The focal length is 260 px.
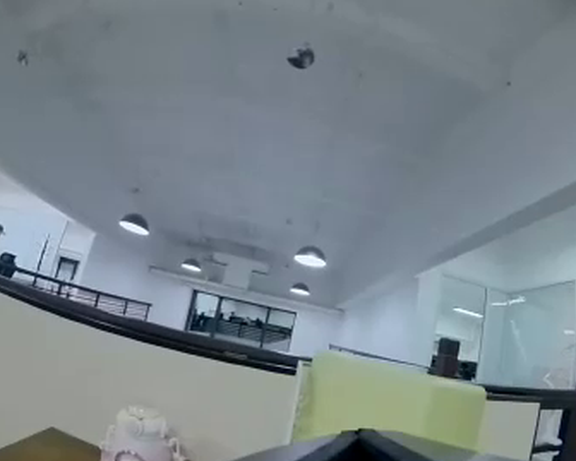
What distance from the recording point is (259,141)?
3.68 metres

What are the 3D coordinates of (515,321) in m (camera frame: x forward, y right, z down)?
(2.672, 3.275, 1.177)

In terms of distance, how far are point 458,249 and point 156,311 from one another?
21.685 ft

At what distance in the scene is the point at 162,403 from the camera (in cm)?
44.0

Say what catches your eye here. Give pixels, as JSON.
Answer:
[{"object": "folder", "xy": [390, 401]}]

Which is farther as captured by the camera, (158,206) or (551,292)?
(158,206)

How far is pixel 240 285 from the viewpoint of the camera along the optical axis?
6166 millimetres

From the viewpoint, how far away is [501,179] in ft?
5.20

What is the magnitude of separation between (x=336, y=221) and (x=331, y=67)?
2.89 metres

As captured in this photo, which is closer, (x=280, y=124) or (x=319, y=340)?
(x=280, y=124)

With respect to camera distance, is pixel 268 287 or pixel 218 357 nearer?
pixel 218 357

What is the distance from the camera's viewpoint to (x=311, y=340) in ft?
19.61

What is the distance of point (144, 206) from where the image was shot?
6.03 metres

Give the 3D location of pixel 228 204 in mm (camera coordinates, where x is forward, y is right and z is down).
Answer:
(5352, -1169, -520)

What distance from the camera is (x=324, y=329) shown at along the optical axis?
604.8 cm

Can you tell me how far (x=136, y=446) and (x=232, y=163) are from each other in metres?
4.20

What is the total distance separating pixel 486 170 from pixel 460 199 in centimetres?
38.2

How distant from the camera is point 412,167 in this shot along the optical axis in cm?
321.1
